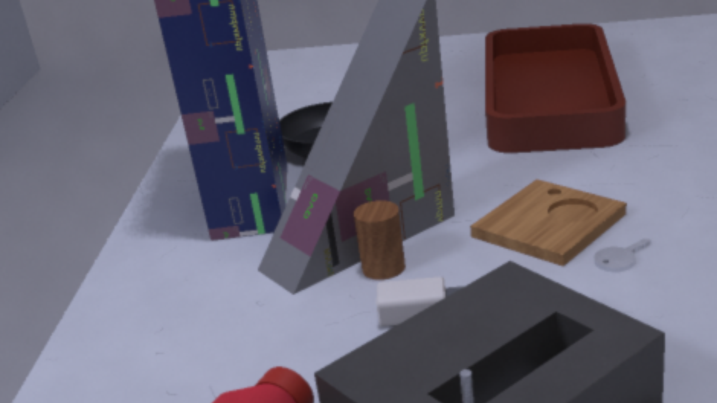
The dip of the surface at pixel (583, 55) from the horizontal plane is 2°.
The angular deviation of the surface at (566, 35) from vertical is 1°.
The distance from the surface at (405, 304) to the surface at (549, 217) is 14.3 cm.
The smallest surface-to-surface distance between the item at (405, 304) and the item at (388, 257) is 3.0 cm.
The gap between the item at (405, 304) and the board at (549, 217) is 6.5 cm.
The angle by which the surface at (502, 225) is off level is 1°.
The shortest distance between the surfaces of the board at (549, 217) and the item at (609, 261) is 1.2 cm.
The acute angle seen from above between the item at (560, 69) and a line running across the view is 83°.
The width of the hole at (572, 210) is 3.5 cm.
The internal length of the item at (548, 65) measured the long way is 20.9 cm.
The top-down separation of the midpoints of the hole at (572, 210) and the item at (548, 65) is 23.1 cm.
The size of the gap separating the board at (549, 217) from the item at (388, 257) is 5.3 cm.
